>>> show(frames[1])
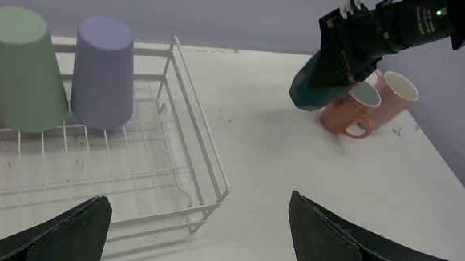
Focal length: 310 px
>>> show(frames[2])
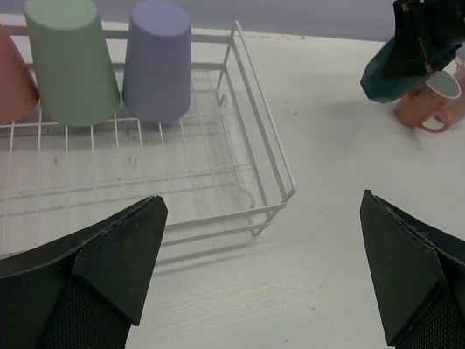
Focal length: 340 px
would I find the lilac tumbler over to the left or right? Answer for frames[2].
left
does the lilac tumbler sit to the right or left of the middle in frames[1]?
left
